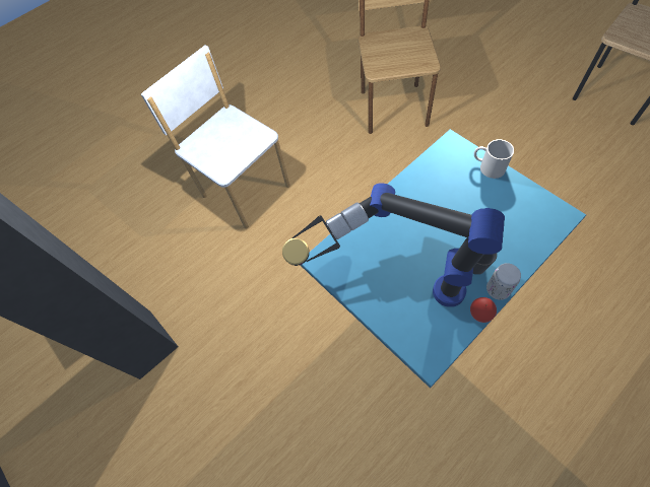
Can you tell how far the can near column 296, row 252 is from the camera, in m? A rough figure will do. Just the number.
1.4
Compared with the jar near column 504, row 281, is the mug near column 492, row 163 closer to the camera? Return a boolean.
False
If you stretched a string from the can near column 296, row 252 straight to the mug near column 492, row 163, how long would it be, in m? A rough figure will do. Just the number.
0.8
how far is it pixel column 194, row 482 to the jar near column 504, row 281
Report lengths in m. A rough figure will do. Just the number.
1.7
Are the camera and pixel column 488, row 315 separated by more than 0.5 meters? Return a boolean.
True
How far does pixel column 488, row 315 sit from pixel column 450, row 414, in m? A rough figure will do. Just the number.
1.0
